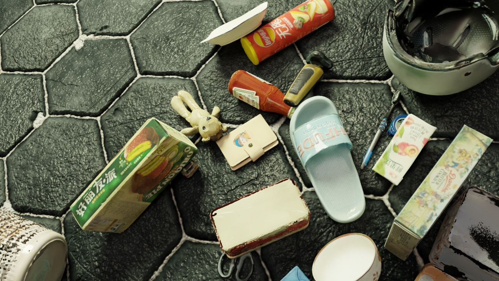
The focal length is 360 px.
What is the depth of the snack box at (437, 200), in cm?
56.0
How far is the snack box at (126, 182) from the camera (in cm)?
69.8
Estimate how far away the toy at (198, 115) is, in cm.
78.4
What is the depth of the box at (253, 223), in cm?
64.7
